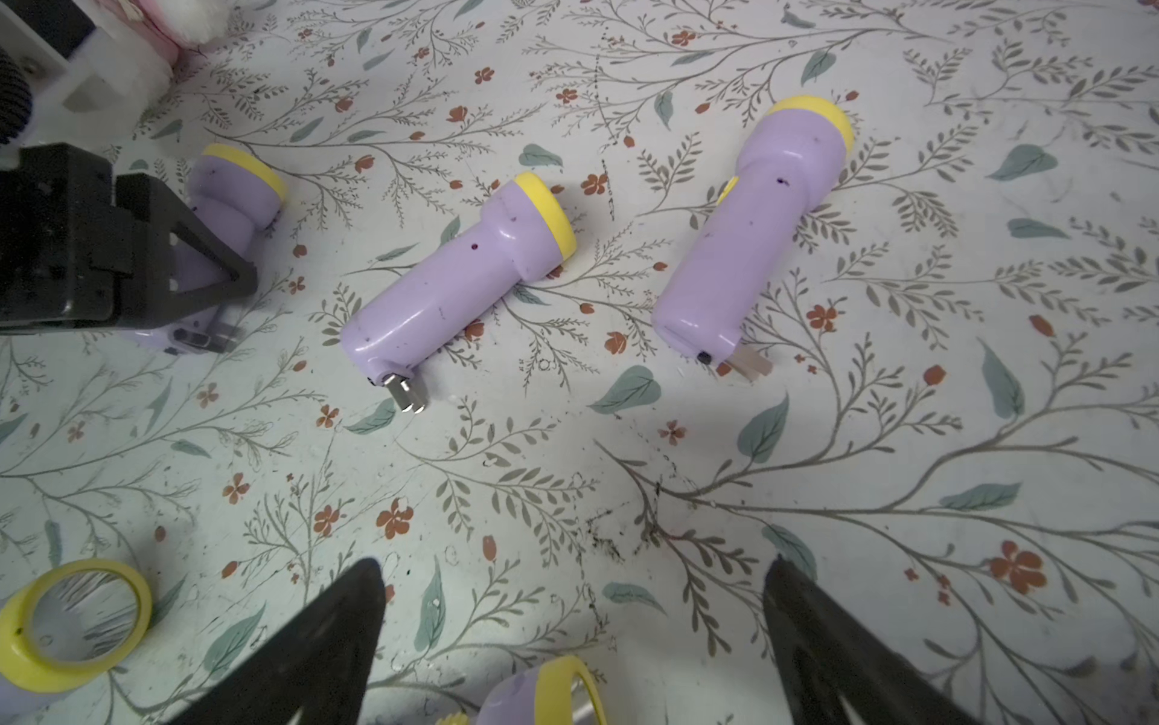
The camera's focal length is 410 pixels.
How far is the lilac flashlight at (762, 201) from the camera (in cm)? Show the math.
Real span ≈ 12.5 cm
Opposite edges: (704, 363), (801, 96)
Span in the image = √((801 - 704)² + (363 - 96)²) = 284 px
Distance = focal length × real span / span in the image = 410 × 12.5 / 284 = 18.0 cm
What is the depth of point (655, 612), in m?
0.157
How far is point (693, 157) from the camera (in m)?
0.242
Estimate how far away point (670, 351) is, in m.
0.198
